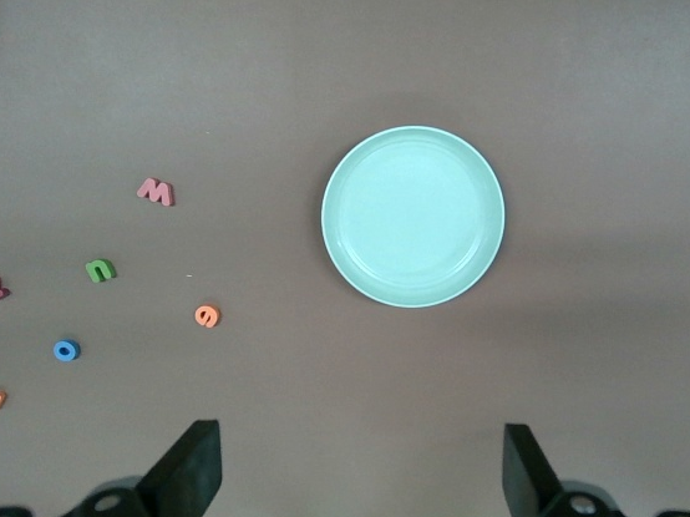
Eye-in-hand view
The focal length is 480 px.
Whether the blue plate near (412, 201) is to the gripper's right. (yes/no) Yes.
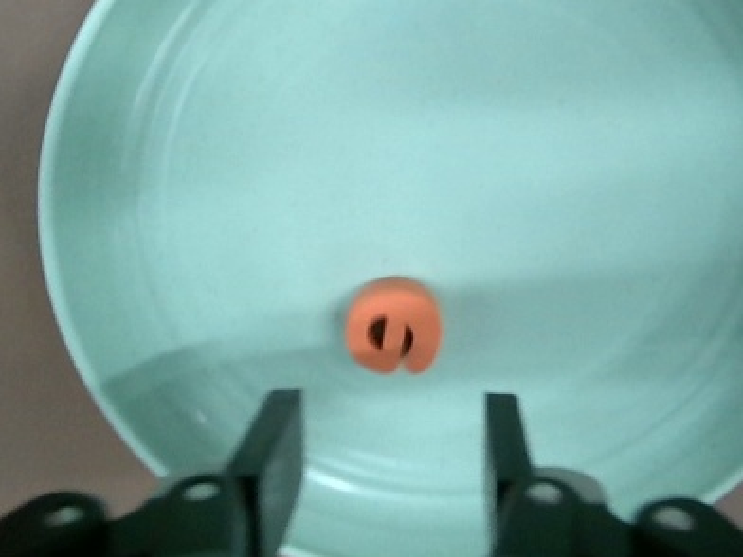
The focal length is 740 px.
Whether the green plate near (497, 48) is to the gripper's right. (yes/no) Yes.
